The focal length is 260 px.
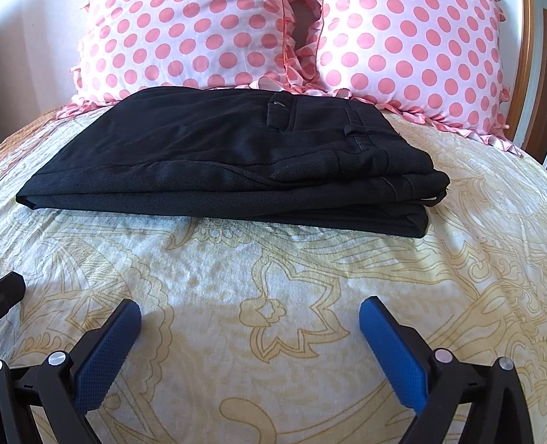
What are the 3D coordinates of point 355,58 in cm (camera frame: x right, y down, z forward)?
(13.5, -25.6, 34.3)

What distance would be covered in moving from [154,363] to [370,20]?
0.47 metres

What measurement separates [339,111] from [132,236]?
0.21 m

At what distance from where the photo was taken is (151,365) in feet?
0.30

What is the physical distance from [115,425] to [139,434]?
0.01m

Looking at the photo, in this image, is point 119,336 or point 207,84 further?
point 207,84

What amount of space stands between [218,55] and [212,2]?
0.339 ft

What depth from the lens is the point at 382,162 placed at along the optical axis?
0.480 ft

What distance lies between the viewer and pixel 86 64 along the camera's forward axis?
1.125 feet

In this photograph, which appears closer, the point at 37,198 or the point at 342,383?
the point at 342,383

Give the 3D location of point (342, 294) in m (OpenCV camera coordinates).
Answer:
(0.035, 0.036, 0.125)

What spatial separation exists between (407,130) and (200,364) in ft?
1.17

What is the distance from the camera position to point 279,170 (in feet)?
0.47

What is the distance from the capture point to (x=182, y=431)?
7.1 centimetres

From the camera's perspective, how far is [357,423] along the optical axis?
0.08 metres

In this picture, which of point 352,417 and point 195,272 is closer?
point 352,417

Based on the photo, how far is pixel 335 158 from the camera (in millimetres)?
142

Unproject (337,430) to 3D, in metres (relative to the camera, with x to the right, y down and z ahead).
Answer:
(0.027, 0.079, 0.075)

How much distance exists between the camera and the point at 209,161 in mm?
158

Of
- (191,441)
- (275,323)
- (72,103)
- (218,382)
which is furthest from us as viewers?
(72,103)

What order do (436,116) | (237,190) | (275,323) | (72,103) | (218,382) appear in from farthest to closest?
(72,103), (436,116), (237,190), (275,323), (218,382)

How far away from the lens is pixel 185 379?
8.8 cm

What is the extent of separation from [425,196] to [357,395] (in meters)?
0.13
